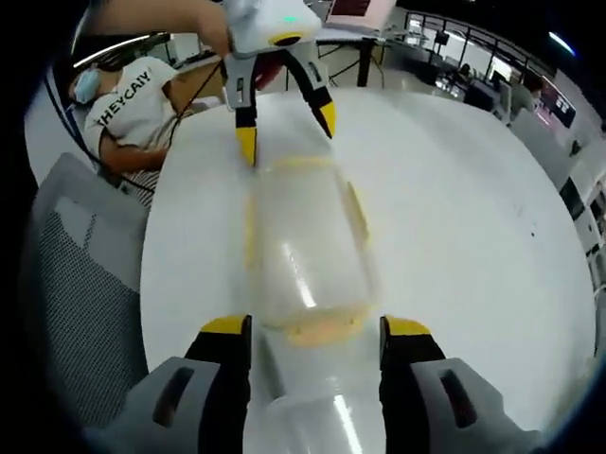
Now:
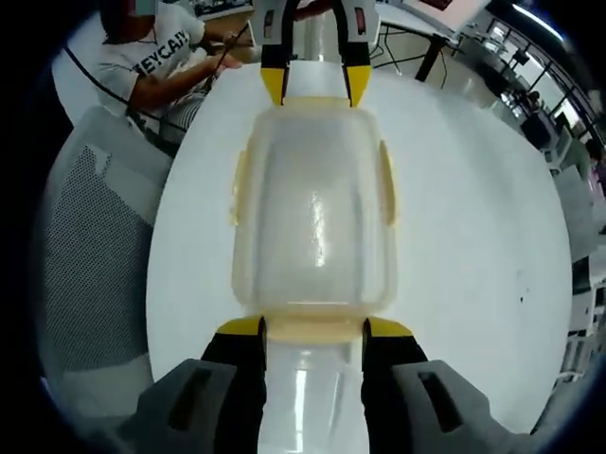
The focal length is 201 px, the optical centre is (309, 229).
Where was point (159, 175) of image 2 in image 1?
[137, 228]
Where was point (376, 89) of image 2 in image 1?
hidden
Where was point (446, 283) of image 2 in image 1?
[466, 248]
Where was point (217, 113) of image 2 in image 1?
[186, 159]
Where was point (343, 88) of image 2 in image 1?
[300, 111]
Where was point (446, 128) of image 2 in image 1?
[404, 119]
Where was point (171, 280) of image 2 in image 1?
[173, 340]
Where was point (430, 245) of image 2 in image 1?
[436, 219]
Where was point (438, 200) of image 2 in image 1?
[425, 178]
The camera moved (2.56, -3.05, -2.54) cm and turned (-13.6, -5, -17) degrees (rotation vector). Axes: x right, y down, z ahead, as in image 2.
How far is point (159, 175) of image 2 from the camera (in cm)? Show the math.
Match in image 1: (137, 228)
Lens distortion: too large to triangulate
Estimated depth ≈ 22.5 cm
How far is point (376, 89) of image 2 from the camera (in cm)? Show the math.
Match in image 1: hidden, so can't triangulate
Estimated depth ≈ 30.0 cm
